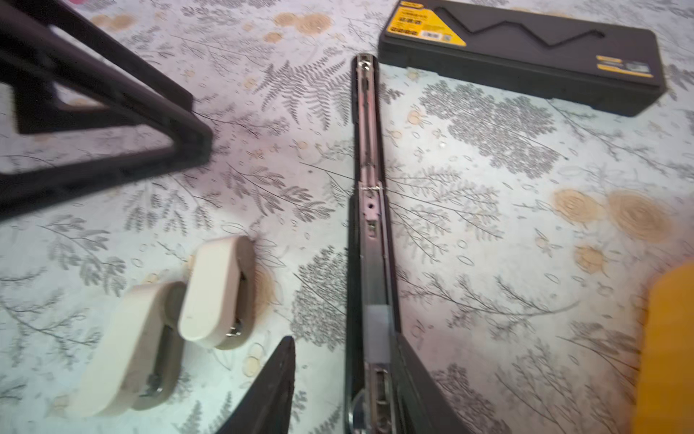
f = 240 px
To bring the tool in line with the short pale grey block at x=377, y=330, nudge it right.
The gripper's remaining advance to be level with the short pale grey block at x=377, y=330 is 26 mm.
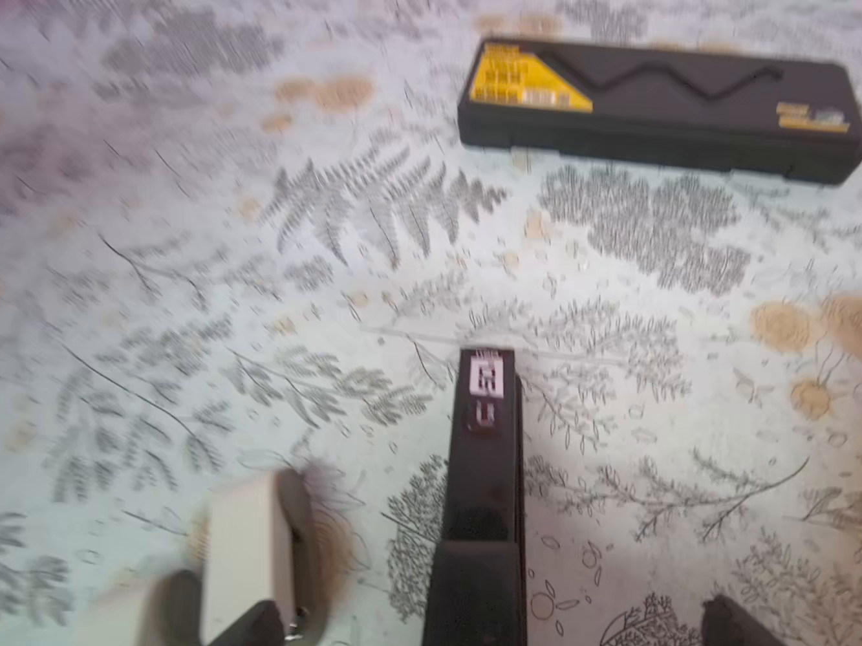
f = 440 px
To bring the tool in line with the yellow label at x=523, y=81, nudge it right.
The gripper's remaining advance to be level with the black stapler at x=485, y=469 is 72 mm.
